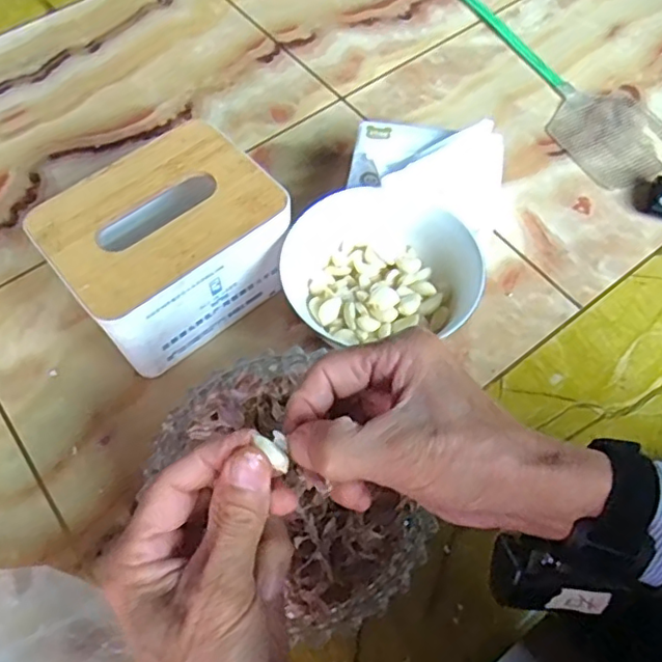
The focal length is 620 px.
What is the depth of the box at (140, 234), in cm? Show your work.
Endpoints: (80, 305), (265, 170)
Physical size ≈ 17.2 cm
Size in the image = √((265 - 80)² + (305 - 170)²) = 229 px
Distance = focal length × physical size / size in the image = 620 × 17.2 / 229 = 46.6 cm
